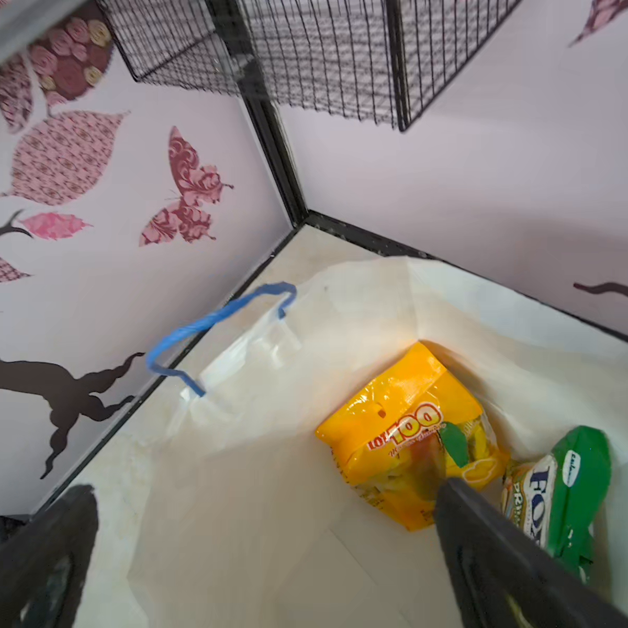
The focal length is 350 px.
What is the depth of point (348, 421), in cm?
32.5
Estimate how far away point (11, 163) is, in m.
0.411
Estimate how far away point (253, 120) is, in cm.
59.4
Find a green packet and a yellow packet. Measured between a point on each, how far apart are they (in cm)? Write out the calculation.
Green packet: at (553, 489), depth ≈ 24.2 cm
Yellow packet: at (410, 435), depth ≈ 30.8 cm
Difference in the image plane ≈ 7.2 cm
Depth difference = 30.8 − 24.2 = 6.6 cm
Total distance = √(difference in the image plane² + depth difference²) = √(7.2² + 6.6²) = 9.8 cm
